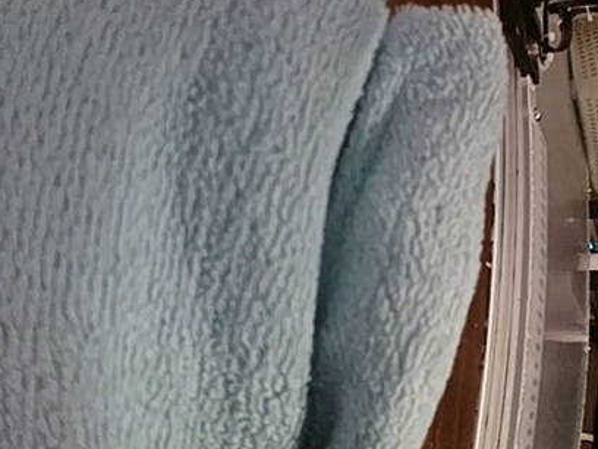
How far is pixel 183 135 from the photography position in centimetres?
6.7

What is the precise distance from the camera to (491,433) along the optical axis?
21.6 cm

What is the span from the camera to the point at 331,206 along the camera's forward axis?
8.3cm

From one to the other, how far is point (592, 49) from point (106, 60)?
2.164 feet

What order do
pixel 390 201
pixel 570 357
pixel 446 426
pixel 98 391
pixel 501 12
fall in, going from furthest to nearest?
pixel 570 357
pixel 501 12
pixel 446 426
pixel 390 201
pixel 98 391

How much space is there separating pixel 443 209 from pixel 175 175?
0.140 ft

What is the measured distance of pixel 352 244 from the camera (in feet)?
0.266

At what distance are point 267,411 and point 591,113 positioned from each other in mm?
678

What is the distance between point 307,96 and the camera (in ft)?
0.239

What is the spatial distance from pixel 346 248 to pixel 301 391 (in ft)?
0.081

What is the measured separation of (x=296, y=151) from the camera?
73 millimetres

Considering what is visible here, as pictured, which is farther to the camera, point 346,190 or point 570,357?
point 570,357

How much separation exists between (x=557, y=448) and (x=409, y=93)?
46.1cm

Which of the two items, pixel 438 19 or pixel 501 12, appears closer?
pixel 438 19

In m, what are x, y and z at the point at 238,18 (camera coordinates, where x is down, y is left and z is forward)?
(-0.030, 0.009, 0.068)

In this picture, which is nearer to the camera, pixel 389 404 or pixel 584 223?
pixel 389 404

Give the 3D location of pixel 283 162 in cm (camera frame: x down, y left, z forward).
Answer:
(-0.9, 0.2, 7.2)

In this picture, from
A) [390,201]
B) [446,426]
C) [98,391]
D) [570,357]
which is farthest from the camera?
[570,357]

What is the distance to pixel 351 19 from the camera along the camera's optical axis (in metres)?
0.077

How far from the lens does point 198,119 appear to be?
0.068m

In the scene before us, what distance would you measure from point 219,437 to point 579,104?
67.3 cm

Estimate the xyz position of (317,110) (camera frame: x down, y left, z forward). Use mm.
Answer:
(-17, -3, 74)

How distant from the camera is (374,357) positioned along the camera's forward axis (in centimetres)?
7.7
